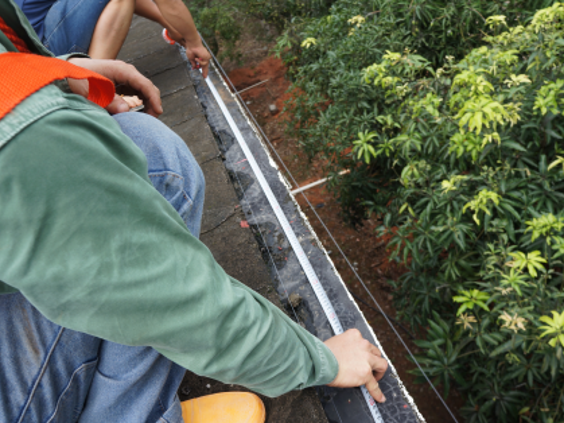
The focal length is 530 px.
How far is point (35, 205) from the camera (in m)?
0.577
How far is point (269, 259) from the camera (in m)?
1.408
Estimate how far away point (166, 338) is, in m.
0.687
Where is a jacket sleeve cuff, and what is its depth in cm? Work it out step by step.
Location: (326, 364)
Opposite edges: (318, 338), (329, 383)
Span in the image = sqrt((329 - 318)^2 + (383 - 338)^2) = 46 px
True span ≈ 8.5 cm
Depth = focal length * true span / span in the image = 530 * 8.5 / 46 = 97.9 cm
